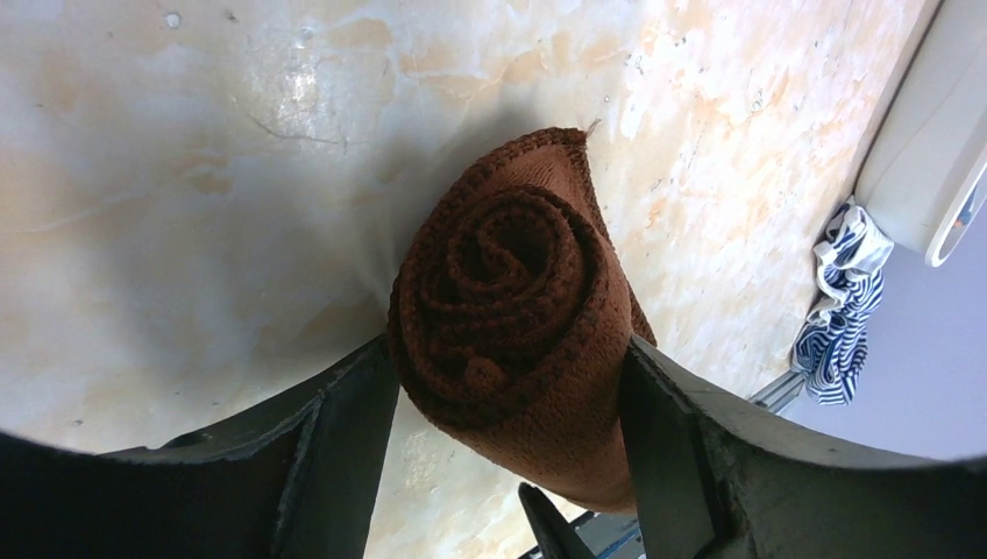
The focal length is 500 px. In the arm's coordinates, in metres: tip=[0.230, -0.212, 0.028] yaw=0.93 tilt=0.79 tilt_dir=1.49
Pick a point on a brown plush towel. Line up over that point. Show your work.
Brown plush towel: pixel (516, 311)
Where the gripper would land: (501, 344)
Error right in the picture ≈ -0.013 m, ignoring height (the point only appears right of the landing spot because of the viewpoint)
Error up in the picture ≈ 0.026 m
Picture right, in the arm's axes = (cos(yaw), sin(yaw)) = (cos(0.93), sin(0.93)) = (0.598, 0.802)
Picture up, in the arm's axes = (-sin(yaw), cos(yaw)) = (-0.802, 0.598)
Move = error right × picture right + error up × picture up = -0.013 × (0.598, 0.802) + 0.026 × (-0.802, 0.598) = (-0.029, 0.005) m
Target = tip + move = (0.230, -0.212) + (-0.029, 0.005) = (0.201, -0.207) m
Distance to move = √((-0.029)² + 0.005²) = 0.029 m
Lined up to begin with (within 0.02 m)? 0.029 ≥ 0.02, so no
